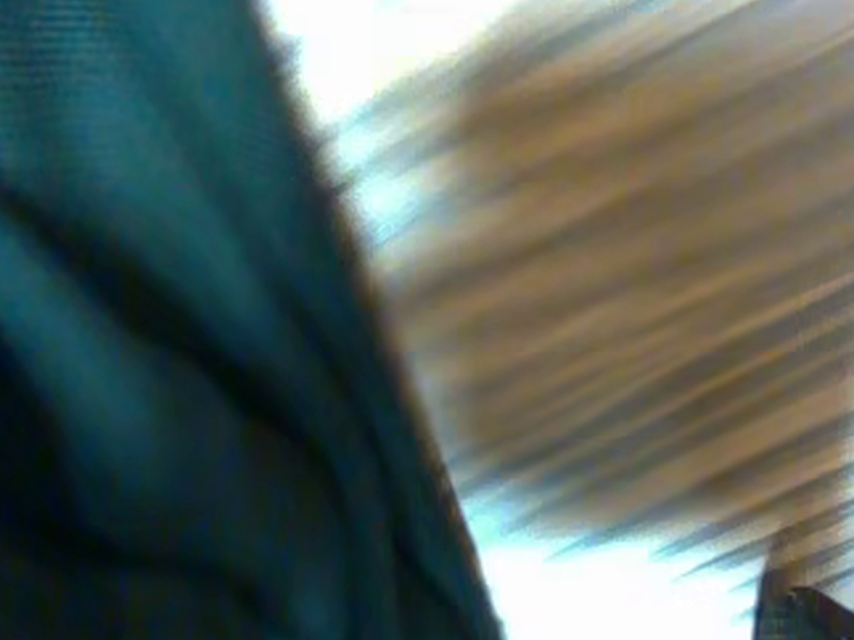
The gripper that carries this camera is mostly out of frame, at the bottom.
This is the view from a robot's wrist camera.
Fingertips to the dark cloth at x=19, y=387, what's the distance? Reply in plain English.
Straight-line range from the fingertips to the dark cloth: 5.2 cm.
